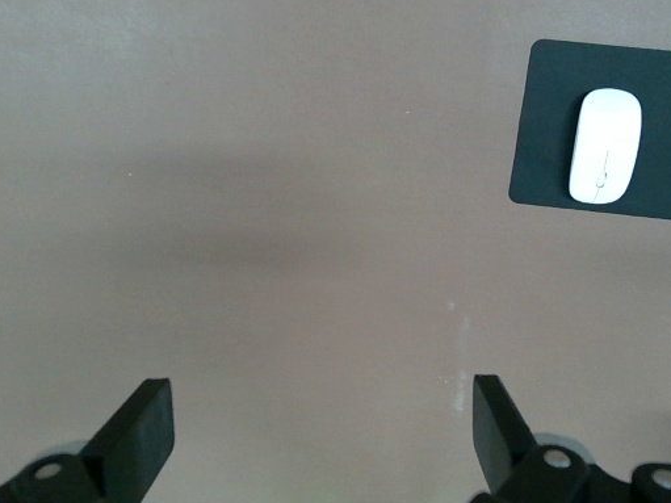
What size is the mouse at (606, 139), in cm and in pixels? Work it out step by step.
Physical size ≈ 11.0 cm
Edge pixels: (596, 203), (615, 89)
Size in the image = √((615 − 596)² + (203 − 89)²) = 116 px
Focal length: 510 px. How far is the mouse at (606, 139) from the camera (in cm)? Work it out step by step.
Depth = focal length × physical size ÷ size in the image = 510 × 11.0 ÷ 116 = 48.4 cm
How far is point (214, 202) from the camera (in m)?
0.546
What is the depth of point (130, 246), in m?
0.566
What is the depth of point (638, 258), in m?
0.521
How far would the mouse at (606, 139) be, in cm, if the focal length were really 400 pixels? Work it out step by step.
Depth = focal length × physical size ÷ size in the image = 400 × 11.0 ÷ 116 = 37.9 cm
